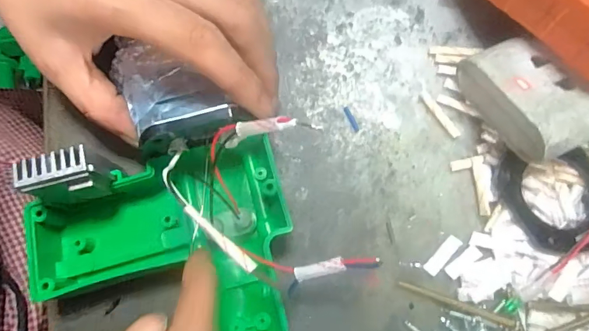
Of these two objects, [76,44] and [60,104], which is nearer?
[76,44]

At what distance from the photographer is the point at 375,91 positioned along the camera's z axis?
22.9 centimetres

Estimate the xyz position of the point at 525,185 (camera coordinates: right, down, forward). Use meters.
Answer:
(0.117, 0.010, 0.211)

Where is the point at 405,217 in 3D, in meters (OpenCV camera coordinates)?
(0.058, 0.027, 0.217)

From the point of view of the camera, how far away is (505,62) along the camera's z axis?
0.197 m

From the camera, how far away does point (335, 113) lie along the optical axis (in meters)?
0.226

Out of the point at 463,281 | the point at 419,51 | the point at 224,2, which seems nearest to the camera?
the point at 224,2

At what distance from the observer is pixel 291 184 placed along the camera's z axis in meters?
0.219

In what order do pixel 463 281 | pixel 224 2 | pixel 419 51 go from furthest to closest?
pixel 419 51
pixel 463 281
pixel 224 2

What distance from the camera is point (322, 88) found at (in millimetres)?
229

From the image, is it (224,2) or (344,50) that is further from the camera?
(344,50)

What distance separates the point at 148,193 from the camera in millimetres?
214

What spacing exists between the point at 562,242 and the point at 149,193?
0.670 ft

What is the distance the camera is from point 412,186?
0.719 feet

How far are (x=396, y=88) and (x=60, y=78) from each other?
16.8 centimetres

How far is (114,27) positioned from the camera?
6.39 inches

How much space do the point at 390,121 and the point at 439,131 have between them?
27 millimetres

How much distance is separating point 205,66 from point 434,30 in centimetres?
13.9

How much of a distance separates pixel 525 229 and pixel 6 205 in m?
0.343

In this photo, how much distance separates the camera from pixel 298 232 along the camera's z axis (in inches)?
8.47

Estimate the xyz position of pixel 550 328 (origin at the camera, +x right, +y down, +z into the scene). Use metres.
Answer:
(0.122, 0.078, 0.202)

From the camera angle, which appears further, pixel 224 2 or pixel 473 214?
pixel 473 214

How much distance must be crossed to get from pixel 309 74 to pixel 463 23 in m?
0.093
